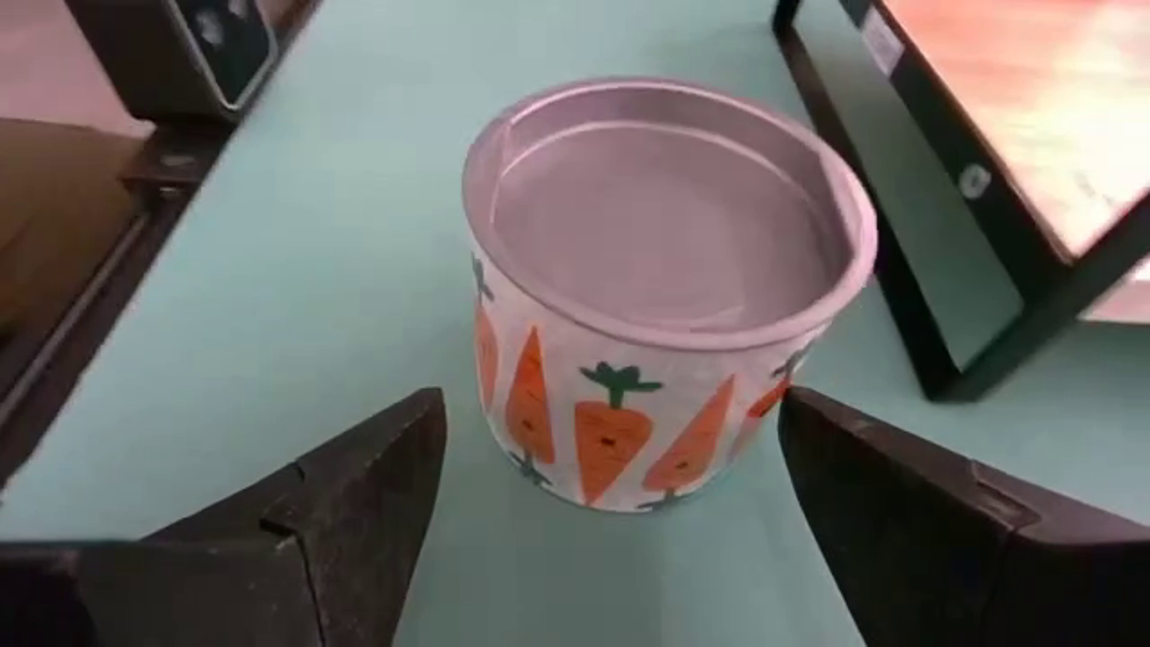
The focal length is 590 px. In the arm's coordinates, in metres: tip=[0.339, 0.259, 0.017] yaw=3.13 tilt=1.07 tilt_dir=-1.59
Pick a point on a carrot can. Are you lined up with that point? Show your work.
Carrot can: at (672, 214)
Spot straight below the gripper: (627, 423)
Error right in the picture ≈ 0.007 m
Error up in the picture ≈ 0.025 m
Picture right, in the arm's axes = (cos(yaw), sin(yaw)) = (cos(3.13), sin(3.13)) = (-1.000, 0.012)
Picture up, in the arm's axes = (-sin(yaw), cos(yaw)) = (-0.012, -1.000)
Move = error right × picture right + error up × picture up = 0.007 × (-1.000, 0.012) + 0.025 × (-0.012, -1.000) = (-0.007, -0.025) m
New position = tip + move = (0.339, 0.259) + (-0.007, -0.025) = (0.332, 0.234) m
Distance to move = √((-0.007)² + (-0.025)²) = 0.026 m
Lined up (within 0.02 m)? 0.026 ≥ 0.02, so no
